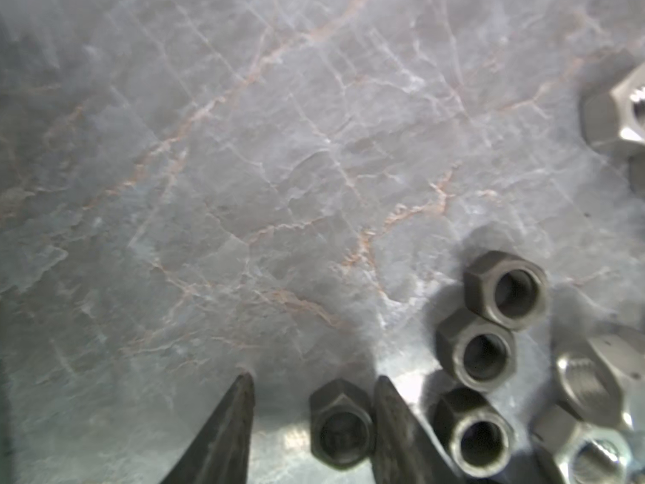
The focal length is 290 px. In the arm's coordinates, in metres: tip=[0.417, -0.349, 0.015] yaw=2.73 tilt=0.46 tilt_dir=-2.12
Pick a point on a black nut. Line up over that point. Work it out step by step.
Black nut: at (475, 344)
Going straight down, the gripper lands at: (307, 386)
Error right in the image ≈ 0.057 m
Error up in the image ≈ 0.013 m
Image right, in the arm's axes = (cos(yaw), sin(yaw)) = (cos(2.73), sin(2.73)) = (-0.916, 0.400)
Image up, in the arm's axes = (-sin(yaw), cos(yaw)) = (-0.400, -0.916)
Move = error right * image right + error up * image up = 0.057 * (-0.916, 0.400) + 0.013 * (-0.400, -0.916) = (-0.057, 0.011) m
Goal = tip + move = (0.417, -0.349) + (-0.057, 0.011) = (0.360, -0.338) m
Length of the move = sqrt((-0.057)^2 + 0.011^2) = 0.058 m
Already lined up (within 0.02 m)? 0.058 >= 0.02, so no
